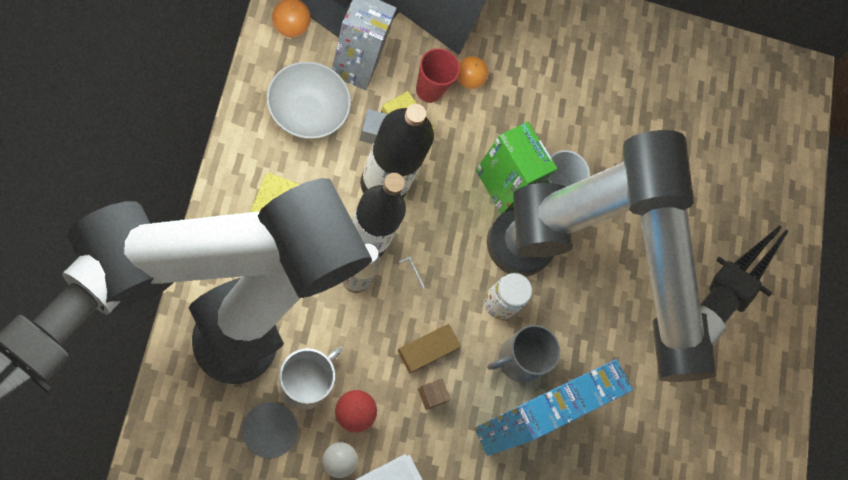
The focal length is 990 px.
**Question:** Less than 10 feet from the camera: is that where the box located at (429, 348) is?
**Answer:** Yes.

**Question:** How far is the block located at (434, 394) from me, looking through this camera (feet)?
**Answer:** 5.4 feet.

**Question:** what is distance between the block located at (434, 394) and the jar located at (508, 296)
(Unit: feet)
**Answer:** 0.7 feet.

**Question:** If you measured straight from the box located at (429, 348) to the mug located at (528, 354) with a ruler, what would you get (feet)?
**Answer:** 0.6 feet.

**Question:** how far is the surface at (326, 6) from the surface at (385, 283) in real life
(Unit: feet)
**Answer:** 1.8 feet.

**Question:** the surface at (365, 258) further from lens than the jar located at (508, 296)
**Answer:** No.

